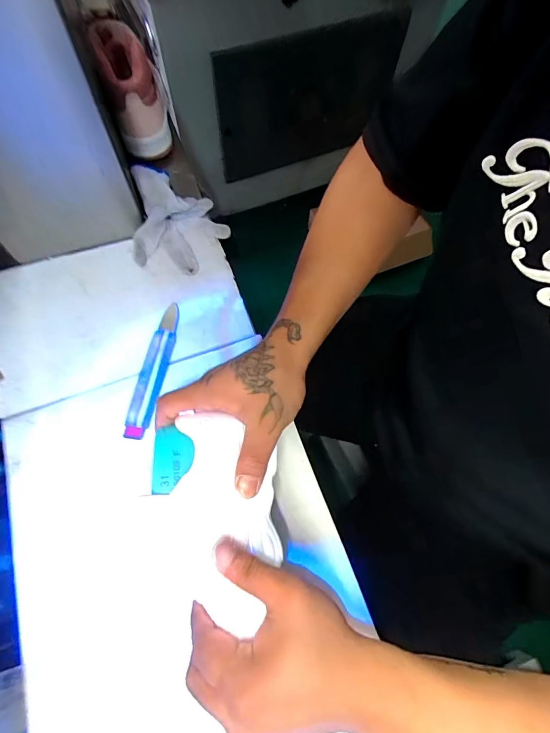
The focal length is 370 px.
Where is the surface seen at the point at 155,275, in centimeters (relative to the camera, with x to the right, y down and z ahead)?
(-15.6, -11.9, 47.8)

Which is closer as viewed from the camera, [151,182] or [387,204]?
[387,204]

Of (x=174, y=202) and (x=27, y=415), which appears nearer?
(x=27, y=415)

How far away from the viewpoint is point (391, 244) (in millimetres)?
347

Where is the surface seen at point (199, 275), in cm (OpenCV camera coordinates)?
(-9.7, -11.8, 47.5)

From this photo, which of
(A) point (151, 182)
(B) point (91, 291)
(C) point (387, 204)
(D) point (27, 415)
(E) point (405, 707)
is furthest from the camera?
(A) point (151, 182)

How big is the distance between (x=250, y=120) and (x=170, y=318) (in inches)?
35.61

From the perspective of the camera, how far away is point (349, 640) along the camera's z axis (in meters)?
0.248

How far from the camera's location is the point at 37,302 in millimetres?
446

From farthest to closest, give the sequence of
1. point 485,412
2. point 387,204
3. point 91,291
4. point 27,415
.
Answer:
point 91,291, point 27,415, point 387,204, point 485,412

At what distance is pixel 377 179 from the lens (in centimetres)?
32.5

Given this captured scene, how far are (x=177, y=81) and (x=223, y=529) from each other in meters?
1.047

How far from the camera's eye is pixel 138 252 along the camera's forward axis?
451mm

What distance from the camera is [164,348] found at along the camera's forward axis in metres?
0.418

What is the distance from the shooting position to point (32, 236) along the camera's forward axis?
17.79 inches

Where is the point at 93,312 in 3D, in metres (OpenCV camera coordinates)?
(-0.220, -0.065, 0.446)

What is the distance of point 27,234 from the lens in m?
0.448

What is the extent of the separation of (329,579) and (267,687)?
0.139m

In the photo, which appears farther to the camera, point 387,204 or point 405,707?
point 387,204

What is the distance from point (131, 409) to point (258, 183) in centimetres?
110.5

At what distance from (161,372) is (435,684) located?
35.3 cm

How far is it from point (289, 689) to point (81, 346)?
0.388m

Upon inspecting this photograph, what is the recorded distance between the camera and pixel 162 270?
0.479 meters
